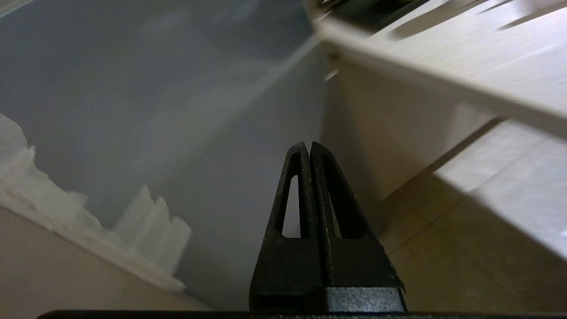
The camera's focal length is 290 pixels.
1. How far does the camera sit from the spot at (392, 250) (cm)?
Approx. 118.4 cm
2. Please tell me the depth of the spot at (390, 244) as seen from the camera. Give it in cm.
Approx. 119.7 cm
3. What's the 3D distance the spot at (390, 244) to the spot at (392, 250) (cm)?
Approx. 2.4 cm
